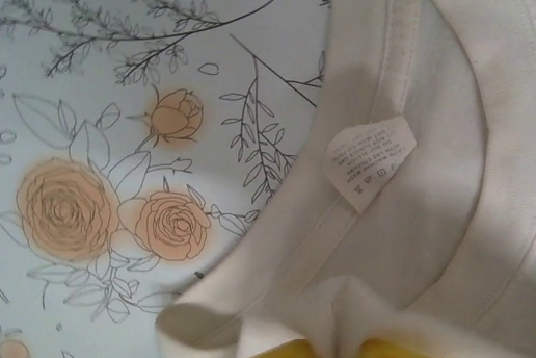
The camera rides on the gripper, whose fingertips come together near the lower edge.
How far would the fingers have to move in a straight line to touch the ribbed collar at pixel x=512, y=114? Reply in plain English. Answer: The distance from the fingertips to the ribbed collar at pixel x=512, y=114 is 91 mm.
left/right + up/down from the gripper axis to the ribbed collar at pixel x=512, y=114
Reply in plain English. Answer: To center the ribbed collar at pixel x=512, y=114 on the tool axis, the gripper moves 56 mm right and 43 mm up.
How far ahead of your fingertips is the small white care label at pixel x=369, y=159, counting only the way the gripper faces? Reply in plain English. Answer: In the gripper's forward direction, the gap from the tips to the small white care label at pixel x=369, y=159 measures 63 mm.
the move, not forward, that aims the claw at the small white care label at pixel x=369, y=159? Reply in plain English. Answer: To face the small white care label at pixel x=369, y=159 head-on, the hand should translate 12 mm right and 26 mm up.
